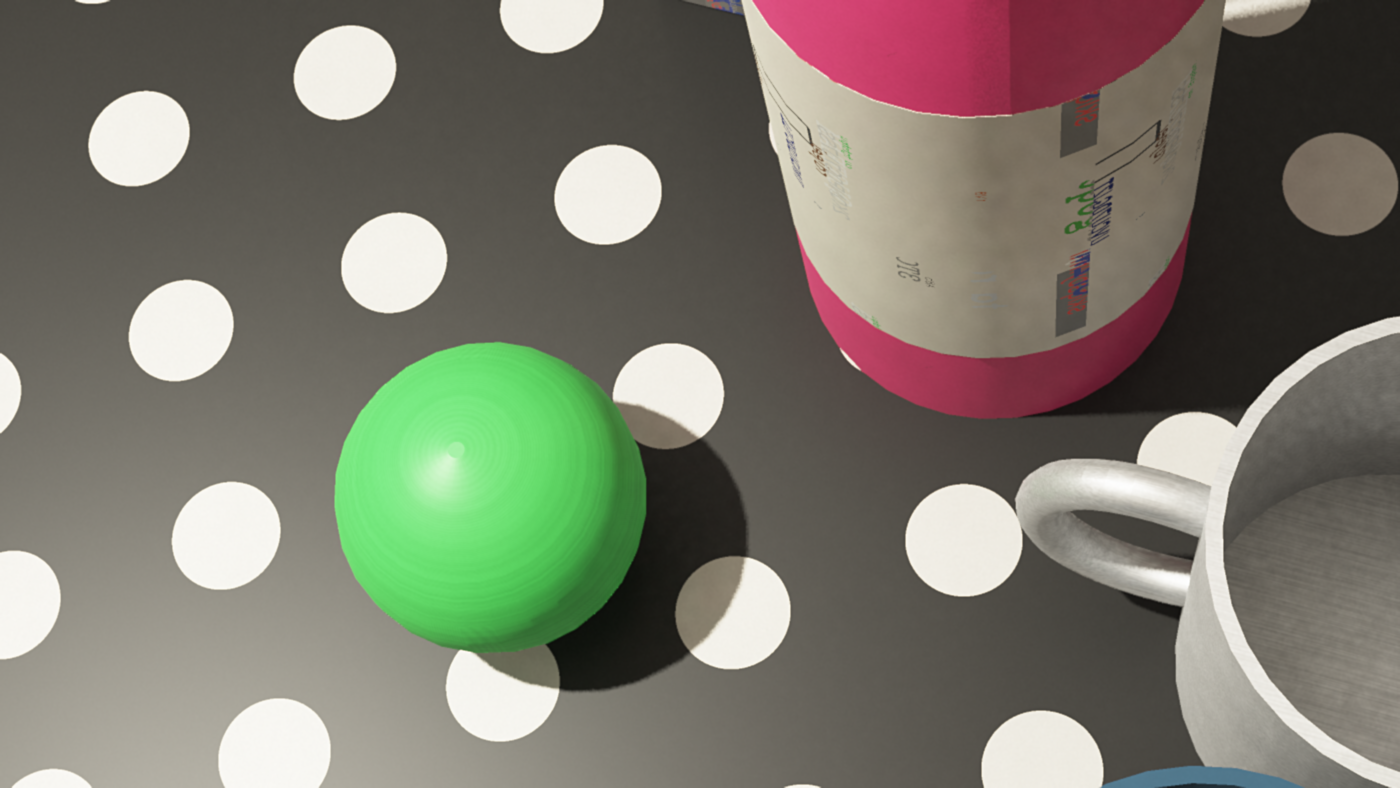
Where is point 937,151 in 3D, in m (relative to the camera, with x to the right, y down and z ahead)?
(0.041, -0.042, 0.405)

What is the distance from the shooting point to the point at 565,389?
0.49m

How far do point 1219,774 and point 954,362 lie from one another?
12.5cm

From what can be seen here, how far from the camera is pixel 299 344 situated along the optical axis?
0.56 meters

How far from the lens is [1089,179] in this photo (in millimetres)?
421

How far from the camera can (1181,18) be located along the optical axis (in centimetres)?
38.7

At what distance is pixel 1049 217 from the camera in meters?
0.43

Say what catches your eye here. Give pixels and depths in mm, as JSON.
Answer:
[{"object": "mug", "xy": [1278, 565], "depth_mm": 511}]

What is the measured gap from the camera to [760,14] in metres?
0.40

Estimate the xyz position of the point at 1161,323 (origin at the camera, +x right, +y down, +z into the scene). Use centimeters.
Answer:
(10.4, -1.6, 53.5)

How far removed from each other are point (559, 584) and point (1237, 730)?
0.14m

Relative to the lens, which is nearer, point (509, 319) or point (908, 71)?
point (908, 71)

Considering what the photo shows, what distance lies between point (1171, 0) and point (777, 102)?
0.09 metres

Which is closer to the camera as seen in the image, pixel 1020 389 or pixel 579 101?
pixel 1020 389

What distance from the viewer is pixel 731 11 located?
0.58 m

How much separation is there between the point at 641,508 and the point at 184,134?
6.65 inches

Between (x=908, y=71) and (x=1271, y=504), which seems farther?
(x=1271, y=504)

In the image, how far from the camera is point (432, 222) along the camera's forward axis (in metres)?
0.57
